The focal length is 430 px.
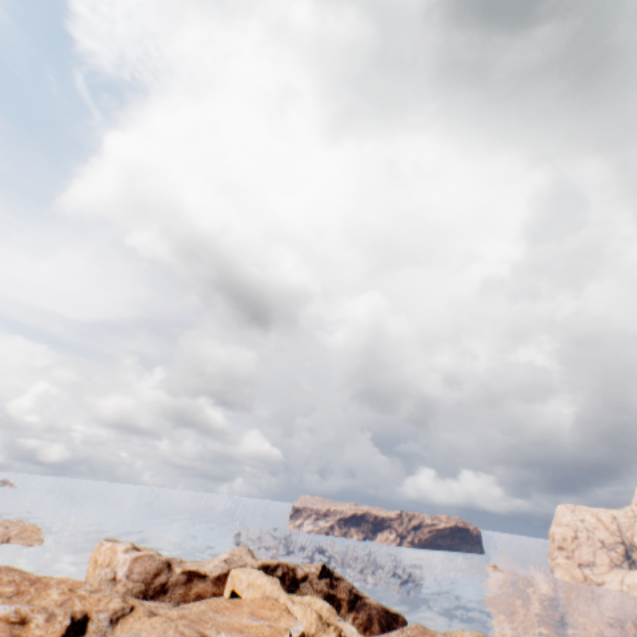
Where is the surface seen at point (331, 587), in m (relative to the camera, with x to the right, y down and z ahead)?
(1.94, 46.06, 73.11)

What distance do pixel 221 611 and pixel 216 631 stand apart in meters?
16.3

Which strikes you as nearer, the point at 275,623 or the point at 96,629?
the point at 96,629

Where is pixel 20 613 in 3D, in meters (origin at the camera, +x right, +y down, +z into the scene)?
(-22.00, 21.96, 31.29)

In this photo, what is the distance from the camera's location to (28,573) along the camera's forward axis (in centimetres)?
5575

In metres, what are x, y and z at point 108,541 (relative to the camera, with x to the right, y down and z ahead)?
(-34.70, 37.26, 70.05)

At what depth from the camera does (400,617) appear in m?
78.3

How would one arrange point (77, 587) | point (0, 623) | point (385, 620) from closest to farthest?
point (0, 623) < point (77, 587) < point (385, 620)

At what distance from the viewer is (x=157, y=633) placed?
32.2 metres

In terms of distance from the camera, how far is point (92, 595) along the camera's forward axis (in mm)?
38477

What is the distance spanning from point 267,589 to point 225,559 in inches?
633

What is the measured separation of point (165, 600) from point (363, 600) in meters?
36.0

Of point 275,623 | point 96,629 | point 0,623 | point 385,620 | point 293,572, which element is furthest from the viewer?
point 385,620

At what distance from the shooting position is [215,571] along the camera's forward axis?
2475 inches

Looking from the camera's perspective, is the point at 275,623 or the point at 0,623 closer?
the point at 0,623

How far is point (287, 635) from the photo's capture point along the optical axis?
39.1 meters

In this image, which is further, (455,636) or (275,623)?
(455,636)

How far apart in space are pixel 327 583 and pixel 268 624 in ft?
105

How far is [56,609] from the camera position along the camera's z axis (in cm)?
3319

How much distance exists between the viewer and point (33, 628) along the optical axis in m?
30.8

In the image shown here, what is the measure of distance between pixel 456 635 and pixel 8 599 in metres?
50.6

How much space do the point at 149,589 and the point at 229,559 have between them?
51.3ft

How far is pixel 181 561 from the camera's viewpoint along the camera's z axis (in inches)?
2916
